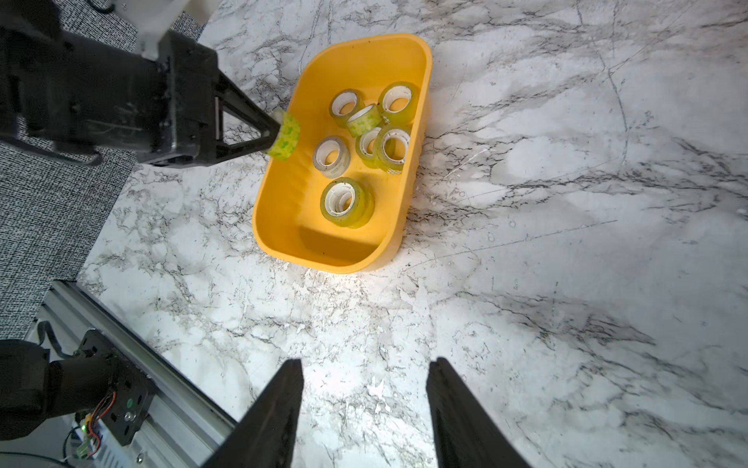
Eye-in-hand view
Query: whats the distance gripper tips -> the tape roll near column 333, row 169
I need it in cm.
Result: Approx. 26.1 cm
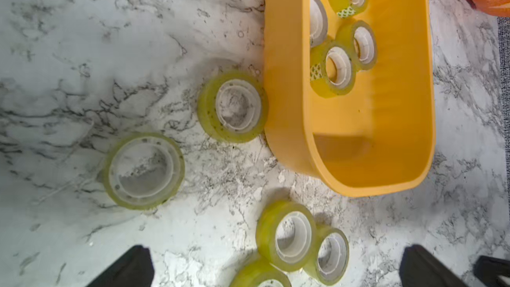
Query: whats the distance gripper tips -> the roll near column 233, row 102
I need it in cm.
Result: Approx. 10.6 cm
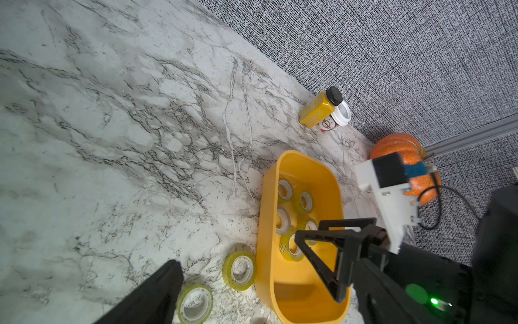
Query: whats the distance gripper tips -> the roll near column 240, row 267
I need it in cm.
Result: Approx. 19.9 cm
